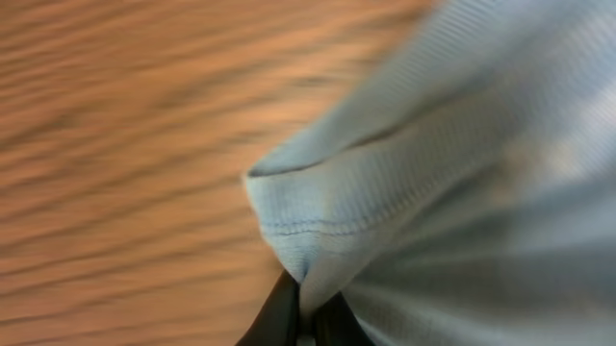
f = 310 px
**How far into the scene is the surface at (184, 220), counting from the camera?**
10.5 cm or so.

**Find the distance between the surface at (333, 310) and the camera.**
I'd estimate 6.6 cm.

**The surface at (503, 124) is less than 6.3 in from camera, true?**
yes

